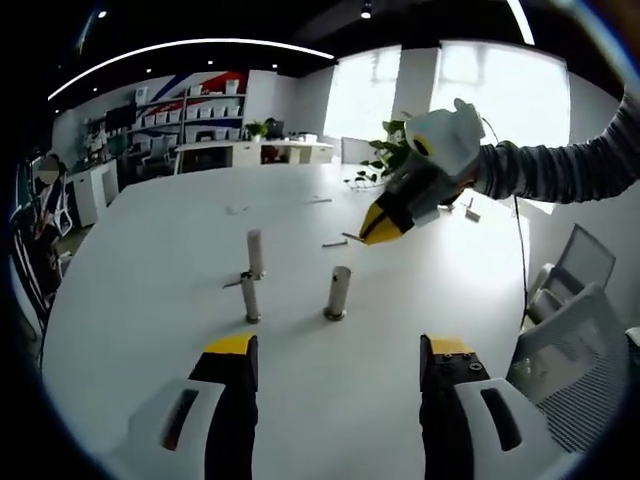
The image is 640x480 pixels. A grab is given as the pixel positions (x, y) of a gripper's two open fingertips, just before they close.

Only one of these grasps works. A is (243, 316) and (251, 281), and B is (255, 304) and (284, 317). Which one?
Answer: A

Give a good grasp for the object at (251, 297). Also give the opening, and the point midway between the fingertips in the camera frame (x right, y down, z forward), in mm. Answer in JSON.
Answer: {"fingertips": [[233, 300], [265, 296]], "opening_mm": 35, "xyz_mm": [-86, 56, 202]}

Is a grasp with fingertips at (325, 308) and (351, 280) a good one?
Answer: Yes

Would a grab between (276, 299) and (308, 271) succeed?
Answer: No

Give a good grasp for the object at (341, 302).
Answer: [[314, 279], [362, 306]]

